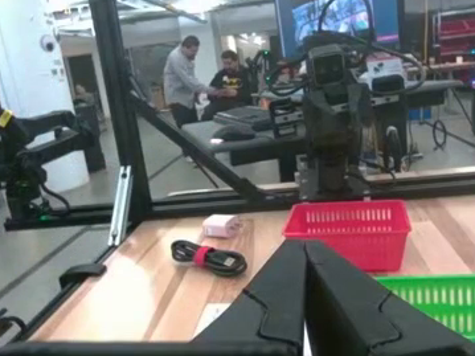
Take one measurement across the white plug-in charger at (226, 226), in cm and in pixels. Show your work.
True size: about 6.2 cm
Endpoints: (203, 226), (240, 226)
Size in the image = 240 - 203 = 37 px
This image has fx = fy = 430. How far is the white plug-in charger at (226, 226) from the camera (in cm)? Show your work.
Distance from the camera = focal length * true size / size in the image = 430 * 6.2 / 37 = 72.1 cm
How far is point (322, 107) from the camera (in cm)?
57.3
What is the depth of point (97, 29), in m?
0.722
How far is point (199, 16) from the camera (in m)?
3.639
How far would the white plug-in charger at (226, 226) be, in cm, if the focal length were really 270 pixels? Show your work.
Distance from the camera = focal length * true size / size in the image = 270 * 6.2 / 37 = 45.2 cm
